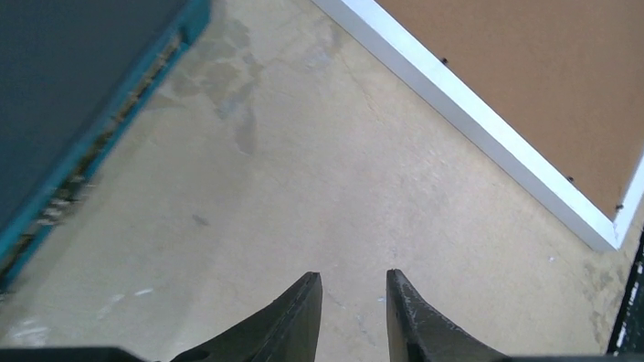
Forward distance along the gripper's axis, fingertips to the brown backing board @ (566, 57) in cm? In the gripper's forward direction, the gap from the tips to the brown backing board @ (566, 57) measures 27.0 cm.
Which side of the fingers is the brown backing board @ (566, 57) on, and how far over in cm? The lateral offset of the brown backing board @ (566, 57) from the gripper fingertips is 18.7 cm to the right.
